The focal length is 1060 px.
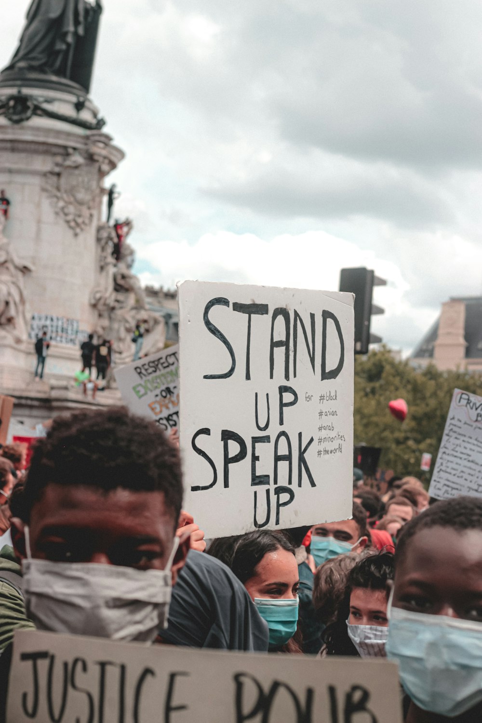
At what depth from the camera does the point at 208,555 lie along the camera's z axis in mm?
3059

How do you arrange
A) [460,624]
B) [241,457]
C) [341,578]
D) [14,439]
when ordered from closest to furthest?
1. [460,624]
2. [241,457]
3. [341,578]
4. [14,439]

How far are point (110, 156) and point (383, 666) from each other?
93.2 ft

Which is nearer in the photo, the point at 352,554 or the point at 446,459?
the point at 352,554

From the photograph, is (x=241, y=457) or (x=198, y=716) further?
(x=241, y=457)

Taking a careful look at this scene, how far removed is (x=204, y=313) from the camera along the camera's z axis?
3535 millimetres

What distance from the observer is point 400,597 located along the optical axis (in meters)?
2.11

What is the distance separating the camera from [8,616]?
2.79 m

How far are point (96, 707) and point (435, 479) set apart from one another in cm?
537

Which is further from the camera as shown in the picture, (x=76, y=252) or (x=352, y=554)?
(x=76, y=252)

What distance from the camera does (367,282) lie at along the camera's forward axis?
30.3 ft

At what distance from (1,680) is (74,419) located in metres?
0.55

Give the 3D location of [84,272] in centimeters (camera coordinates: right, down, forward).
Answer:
(-432, -246, 2922)

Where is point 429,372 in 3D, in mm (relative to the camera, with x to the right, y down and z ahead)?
(10027, 603, 56594)

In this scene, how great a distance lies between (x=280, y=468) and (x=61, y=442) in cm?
178

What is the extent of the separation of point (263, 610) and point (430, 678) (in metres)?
1.83

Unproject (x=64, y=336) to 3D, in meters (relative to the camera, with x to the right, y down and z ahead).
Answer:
(-4.69, -0.66, 28.27)

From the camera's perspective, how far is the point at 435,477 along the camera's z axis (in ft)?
22.5

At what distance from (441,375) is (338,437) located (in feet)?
174

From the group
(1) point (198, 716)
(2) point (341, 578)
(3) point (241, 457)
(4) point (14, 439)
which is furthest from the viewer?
(4) point (14, 439)

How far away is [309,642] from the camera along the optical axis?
16.3 ft

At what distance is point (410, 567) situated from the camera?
212 centimetres

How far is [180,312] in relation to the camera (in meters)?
3.38
